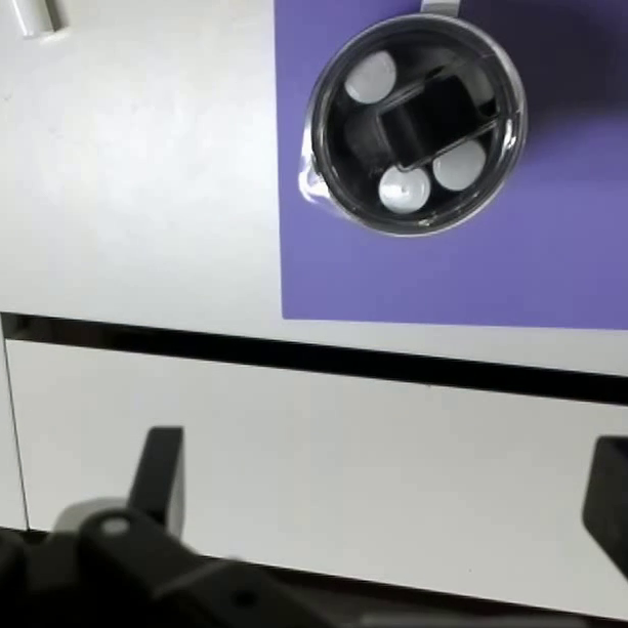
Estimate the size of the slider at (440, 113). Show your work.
True span ≈ 3.5 cm
Opposite edges: (388, 144), (469, 96)
Span in the image = √((469 - 388)² + (144 - 96)²) = 94 px
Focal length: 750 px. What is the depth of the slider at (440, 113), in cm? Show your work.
Depth = focal length · true span / span in the image = 750 · 3.5 / 94 = 27.9 cm
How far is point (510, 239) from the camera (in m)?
0.402
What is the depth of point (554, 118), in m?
0.372
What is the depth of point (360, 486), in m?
0.491
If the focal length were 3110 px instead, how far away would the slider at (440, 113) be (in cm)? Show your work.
Depth = focal length · true span / span in the image = 3110 · 3.5 / 94 = 115.8 cm
